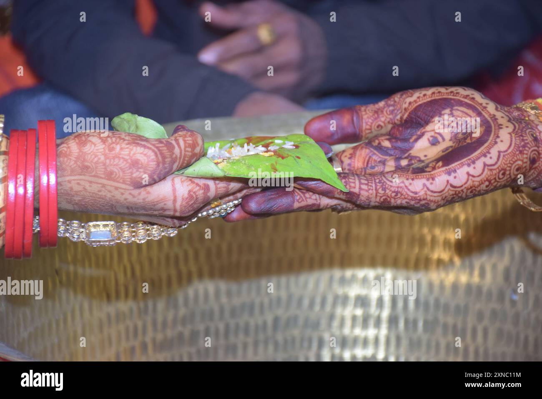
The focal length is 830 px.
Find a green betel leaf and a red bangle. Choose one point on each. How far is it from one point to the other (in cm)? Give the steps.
Green betel leaf: at (265, 159), depth ≈ 46.8 cm
Red bangle: at (19, 195), depth ≈ 42.5 cm
Offset in the image plane ≈ 12.8 cm
Depth offset = 46.8 - 42.5 = 4.3 cm
Distance = √(offset in the image plane² + depth offset²) = √(12.8² + 4.3²) = 13.5 cm
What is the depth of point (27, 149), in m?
0.429
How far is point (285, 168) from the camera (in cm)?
46.2
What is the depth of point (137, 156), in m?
0.439
